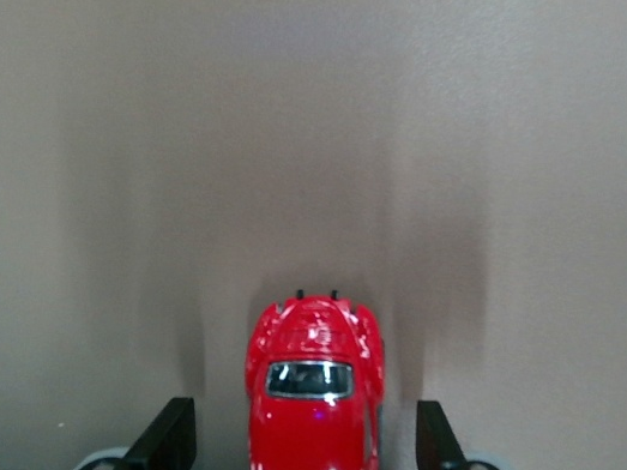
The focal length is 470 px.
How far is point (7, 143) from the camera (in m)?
0.13
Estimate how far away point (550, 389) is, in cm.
12.6
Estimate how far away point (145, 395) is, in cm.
13.7
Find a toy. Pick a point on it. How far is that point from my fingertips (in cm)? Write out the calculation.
Where the fingertips would meet: pixel (309, 417), depth ≈ 16.4 cm
Toy: pixel (317, 354), depth ≈ 11.2 cm
Ahead = object depth − fingertip depth = 11.2 − 16.4 = -5.2 cm
Right of the fingertips ≈ 0.5 cm
Down from the fingertips ≈ -3.4 cm
Distance = √(ahead² + right² + down²) = √((-5.2)² + 0.5² + (-3.4)²) = 6.2 cm
